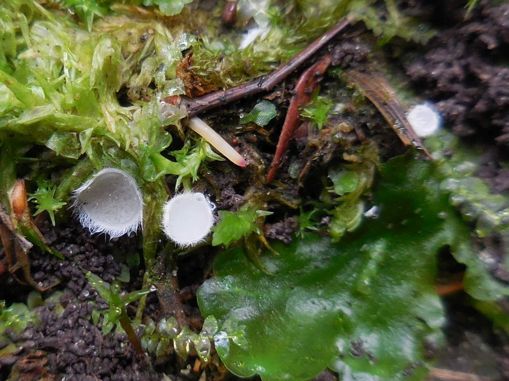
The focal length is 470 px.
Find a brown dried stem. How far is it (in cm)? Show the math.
Location: (258, 81)
Endpoints: (190, 115), (348, 23)
Size in the image = √((348 - 190)² + (115 - 23)²) = 183 px
Real size ≈ 1.2 cm
Depth = focal length × real size / size in the image = 470 × 1.2 / 183 = 3.1 cm
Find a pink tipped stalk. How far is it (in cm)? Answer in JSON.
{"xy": [216, 141], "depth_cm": 3.2}
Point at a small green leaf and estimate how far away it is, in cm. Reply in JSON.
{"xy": [234, 226], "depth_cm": 3.0}
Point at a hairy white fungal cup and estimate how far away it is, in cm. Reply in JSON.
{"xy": [109, 203], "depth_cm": 3.3}
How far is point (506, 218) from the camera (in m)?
0.028
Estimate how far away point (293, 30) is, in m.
0.032
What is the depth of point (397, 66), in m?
0.031
